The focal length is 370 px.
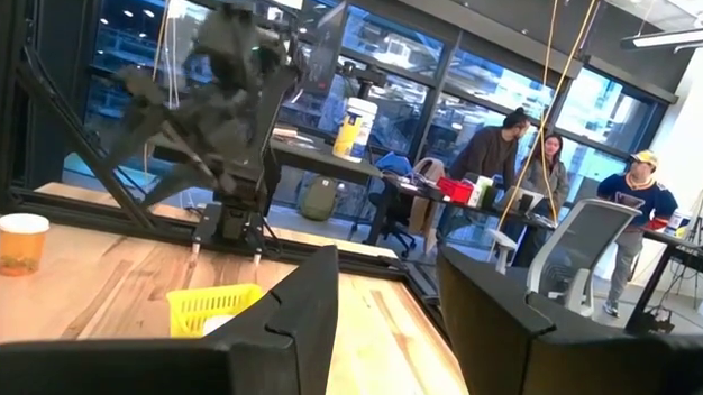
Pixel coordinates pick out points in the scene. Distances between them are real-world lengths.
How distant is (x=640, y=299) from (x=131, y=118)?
365.8 centimetres

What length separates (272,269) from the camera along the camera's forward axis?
659mm

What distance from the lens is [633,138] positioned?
13.358 ft

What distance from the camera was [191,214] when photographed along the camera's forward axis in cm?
76.6

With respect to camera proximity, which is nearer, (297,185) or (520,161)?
(520,161)

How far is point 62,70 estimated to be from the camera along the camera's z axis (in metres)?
2.424

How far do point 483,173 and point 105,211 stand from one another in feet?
9.184

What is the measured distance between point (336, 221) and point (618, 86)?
134.91 inches

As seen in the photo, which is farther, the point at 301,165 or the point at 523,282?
the point at 523,282

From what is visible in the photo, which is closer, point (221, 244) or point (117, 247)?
point (117, 247)

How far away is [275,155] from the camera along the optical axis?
1182 millimetres

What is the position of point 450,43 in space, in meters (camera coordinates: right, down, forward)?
(0.985, -1.528, 3.554)

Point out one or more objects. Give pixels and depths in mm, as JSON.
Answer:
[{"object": "table", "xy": [363, 322], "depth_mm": 577}]

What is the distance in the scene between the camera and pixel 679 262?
2.708 m

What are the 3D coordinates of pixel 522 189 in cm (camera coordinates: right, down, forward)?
(143.8, -7.1, 300.5)

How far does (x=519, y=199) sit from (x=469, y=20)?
6.085 ft

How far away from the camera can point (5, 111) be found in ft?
1.745

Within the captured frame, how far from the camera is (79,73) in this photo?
269.7 centimetres
